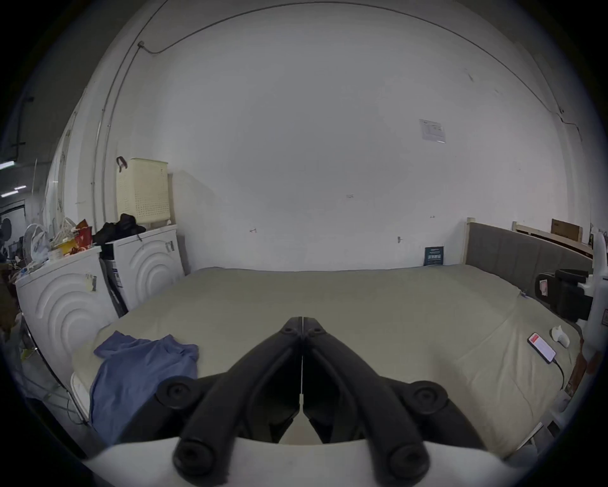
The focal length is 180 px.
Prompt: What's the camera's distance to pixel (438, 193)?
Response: Around 100.1 cm.

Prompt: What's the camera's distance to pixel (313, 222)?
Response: Around 112.6 cm.

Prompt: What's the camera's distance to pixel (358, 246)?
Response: Around 113.2 cm.

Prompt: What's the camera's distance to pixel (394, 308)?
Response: Around 63.8 cm.

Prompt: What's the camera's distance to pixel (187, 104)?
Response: Around 99.0 cm.

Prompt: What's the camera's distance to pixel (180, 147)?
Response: Around 108.1 cm.

